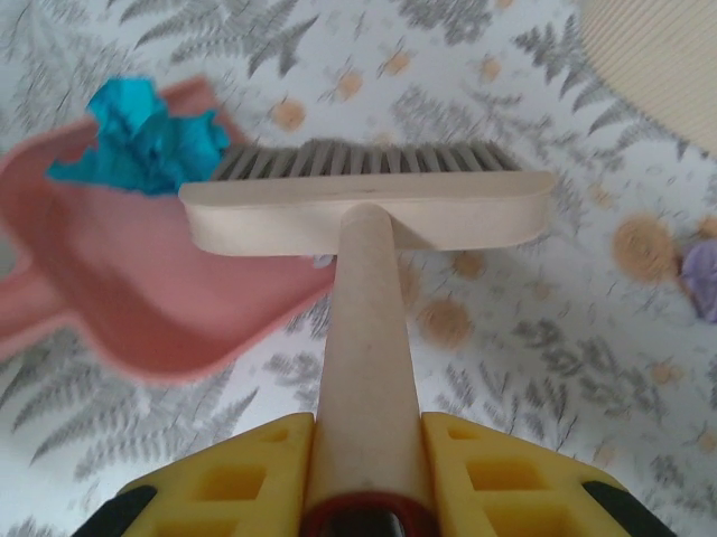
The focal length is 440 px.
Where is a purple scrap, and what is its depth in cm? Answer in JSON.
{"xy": [700, 280], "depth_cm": 26.7}
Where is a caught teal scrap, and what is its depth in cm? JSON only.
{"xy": [140, 140], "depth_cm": 20.1}
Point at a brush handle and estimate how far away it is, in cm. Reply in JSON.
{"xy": [364, 336], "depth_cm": 10.5}
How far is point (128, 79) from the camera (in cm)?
18.7
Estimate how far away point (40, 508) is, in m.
0.21
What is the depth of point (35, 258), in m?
0.18
